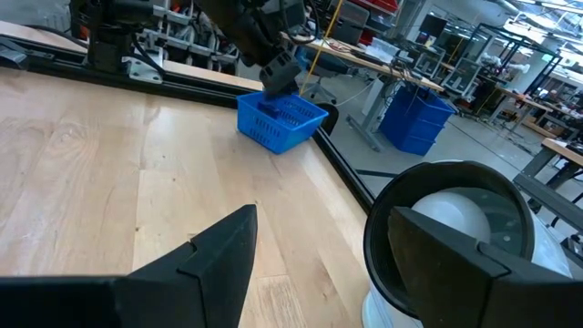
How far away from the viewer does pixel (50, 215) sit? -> 25.6 centimeters
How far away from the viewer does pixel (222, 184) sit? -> 37.4 centimeters
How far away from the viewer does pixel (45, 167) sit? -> 29.6 centimeters
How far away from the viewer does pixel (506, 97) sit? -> 482.5 centimeters
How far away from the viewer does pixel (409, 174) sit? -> 22.6 centimeters
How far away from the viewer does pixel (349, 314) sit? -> 28.2 centimeters
